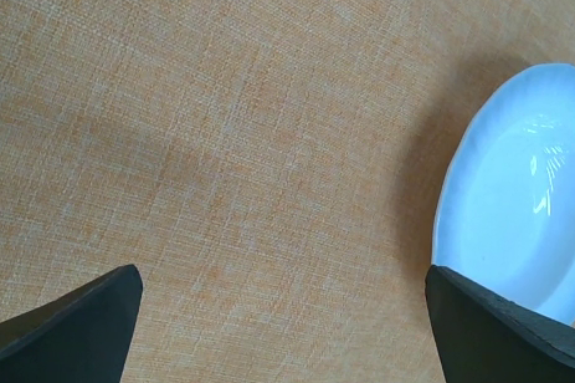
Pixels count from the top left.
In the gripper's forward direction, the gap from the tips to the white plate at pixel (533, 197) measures 16.3 centimetres.
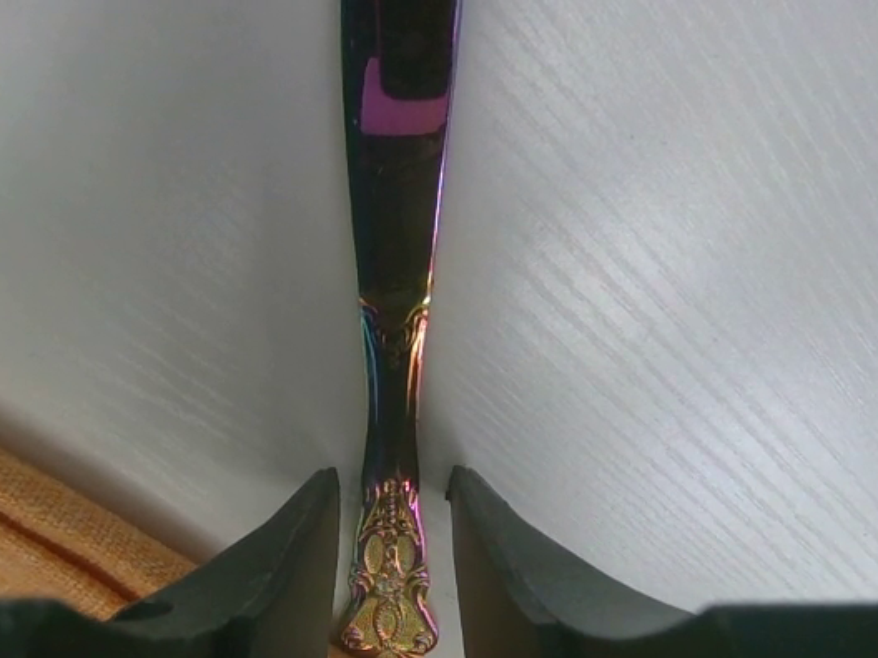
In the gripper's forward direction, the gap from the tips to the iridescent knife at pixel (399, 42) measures 3.8 centimetres.
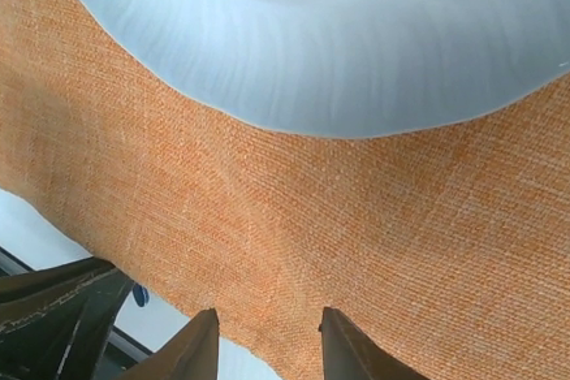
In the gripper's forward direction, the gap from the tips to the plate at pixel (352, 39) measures 3.8 centimetres.
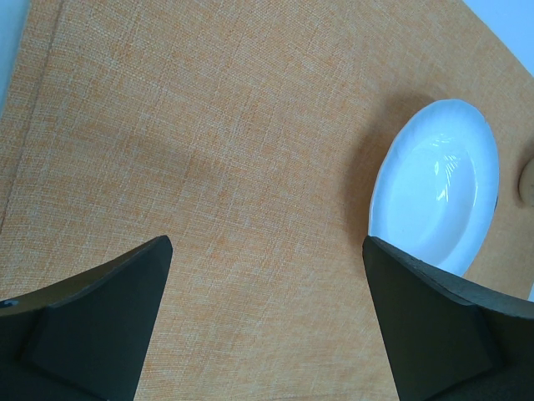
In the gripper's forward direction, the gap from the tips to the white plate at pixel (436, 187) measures 16.3 centimetres.
